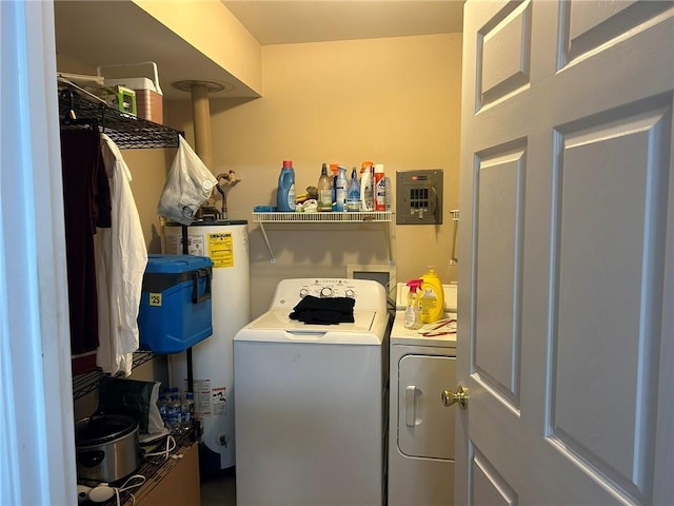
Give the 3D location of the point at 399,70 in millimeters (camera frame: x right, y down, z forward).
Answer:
(355, -1034, 2574)

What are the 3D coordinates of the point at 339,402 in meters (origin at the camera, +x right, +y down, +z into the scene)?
(0.01, 0.65, 1.98)

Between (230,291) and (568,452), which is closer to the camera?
(568,452)

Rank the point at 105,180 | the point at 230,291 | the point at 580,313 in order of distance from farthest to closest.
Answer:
the point at 230,291
the point at 105,180
the point at 580,313

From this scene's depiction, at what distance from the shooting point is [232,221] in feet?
8.03

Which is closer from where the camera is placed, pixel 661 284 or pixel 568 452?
pixel 661 284

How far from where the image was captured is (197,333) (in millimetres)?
2096

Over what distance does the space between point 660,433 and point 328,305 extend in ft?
5.69

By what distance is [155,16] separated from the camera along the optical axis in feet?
5.33

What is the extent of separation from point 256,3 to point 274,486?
224cm

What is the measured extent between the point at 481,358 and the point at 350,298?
1248 millimetres

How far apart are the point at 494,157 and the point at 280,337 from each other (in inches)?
50.1

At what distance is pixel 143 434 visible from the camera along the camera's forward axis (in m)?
1.94

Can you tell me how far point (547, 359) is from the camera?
849 mm

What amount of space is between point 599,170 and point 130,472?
1.81 metres

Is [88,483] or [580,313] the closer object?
[580,313]

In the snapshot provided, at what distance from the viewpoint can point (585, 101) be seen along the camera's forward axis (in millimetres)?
730

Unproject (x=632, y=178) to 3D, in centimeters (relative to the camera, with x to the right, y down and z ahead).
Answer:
(42, -10, 64)

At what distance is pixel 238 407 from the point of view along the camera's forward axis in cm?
208

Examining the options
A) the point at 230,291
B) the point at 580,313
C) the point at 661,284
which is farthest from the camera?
the point at 230,291

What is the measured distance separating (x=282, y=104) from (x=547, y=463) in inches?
93.6

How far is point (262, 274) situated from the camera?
281 cm

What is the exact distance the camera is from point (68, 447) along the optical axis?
0.60m
